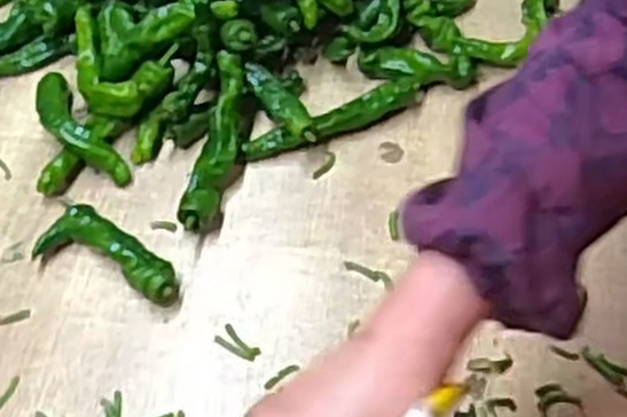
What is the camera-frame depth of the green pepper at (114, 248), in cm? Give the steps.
Edges: (35, 241), (179, 295)
Real size across the view ≈ 10.5 cm
Size in the image = √((179 − 35)² + (295 − 241)²) = 154 px
Focal length ≈ 890 px
Distance from the camera = focal length × real size ÷ size in the image = 890 × 10.5 ÷ 154 = 60.7 cm
